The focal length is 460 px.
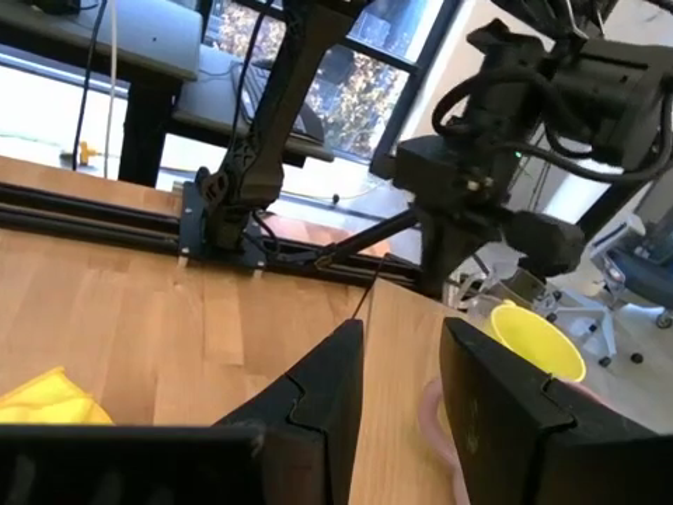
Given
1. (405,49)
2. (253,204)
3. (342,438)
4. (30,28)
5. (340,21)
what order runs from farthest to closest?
(405,49)
(30,28)
(253,204)
(340,21)
(342,438)

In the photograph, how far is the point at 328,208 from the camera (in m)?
2.868

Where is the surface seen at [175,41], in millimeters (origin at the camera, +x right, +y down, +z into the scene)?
(-346, -456, 999)

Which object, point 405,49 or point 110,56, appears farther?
point 405,49

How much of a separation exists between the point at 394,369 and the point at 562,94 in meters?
0.261

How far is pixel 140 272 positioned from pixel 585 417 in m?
0.621

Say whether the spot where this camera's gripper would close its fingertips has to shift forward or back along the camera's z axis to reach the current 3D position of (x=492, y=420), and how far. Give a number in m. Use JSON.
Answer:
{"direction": "back", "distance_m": 0.038}

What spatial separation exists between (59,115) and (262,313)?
93.27 inches

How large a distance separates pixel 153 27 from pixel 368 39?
262.7 centimetres

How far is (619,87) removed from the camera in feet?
0.945

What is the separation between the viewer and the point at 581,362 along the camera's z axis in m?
0.349

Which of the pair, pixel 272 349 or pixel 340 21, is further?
pixel 272 349

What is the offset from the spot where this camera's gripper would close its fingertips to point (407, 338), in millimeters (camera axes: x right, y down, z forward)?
(56, 67, 344)

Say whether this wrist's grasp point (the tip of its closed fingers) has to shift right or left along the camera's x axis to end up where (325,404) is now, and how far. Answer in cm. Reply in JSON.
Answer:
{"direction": "left", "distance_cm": 1.7}

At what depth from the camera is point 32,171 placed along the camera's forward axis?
688 mm

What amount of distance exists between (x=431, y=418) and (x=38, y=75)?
10.192ft

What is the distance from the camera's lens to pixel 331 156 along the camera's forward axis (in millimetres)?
1071

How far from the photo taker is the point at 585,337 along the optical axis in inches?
107.67

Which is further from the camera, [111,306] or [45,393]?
[111,306]

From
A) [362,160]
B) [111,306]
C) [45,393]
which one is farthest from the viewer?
[362,160]

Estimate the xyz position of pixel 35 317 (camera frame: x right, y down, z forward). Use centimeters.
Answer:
(-31.7, 6.9, 49.3)

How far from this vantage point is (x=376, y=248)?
86.8cm

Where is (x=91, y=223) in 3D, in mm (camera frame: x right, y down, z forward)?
(-331, -39, 632)

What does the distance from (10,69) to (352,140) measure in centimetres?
219.6

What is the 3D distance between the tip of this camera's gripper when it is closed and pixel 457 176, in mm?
228

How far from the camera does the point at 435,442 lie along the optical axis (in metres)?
0.322

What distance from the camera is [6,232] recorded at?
1.901 ft
